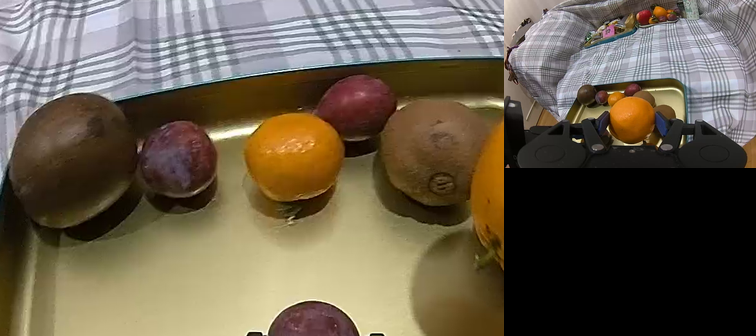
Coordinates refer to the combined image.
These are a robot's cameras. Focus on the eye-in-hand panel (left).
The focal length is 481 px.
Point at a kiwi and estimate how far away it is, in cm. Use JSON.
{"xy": [432, 161], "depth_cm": 20.2}
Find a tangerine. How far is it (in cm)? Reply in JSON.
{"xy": [293, 155], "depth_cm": 20.8}
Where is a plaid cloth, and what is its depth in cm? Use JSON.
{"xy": [285, 0], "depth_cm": 29.2}
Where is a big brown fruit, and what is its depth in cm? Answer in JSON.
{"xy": [71, 157], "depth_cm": 18.5}
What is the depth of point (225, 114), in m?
0.246
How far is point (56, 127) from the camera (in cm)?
18.5
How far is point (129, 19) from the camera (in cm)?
27.8
